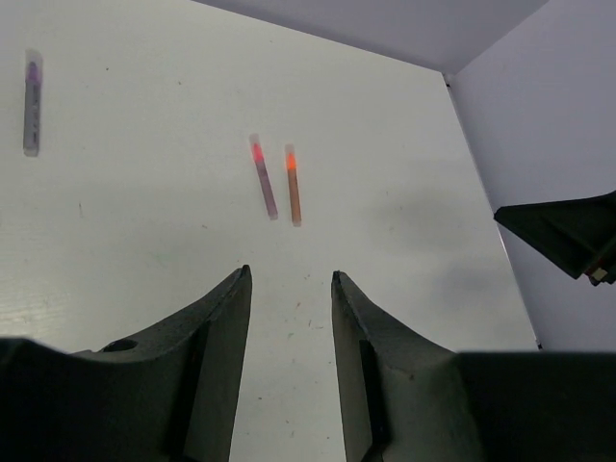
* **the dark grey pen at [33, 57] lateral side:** left
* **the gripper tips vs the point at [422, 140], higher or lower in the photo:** lower
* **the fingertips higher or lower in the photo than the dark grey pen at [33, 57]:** lower
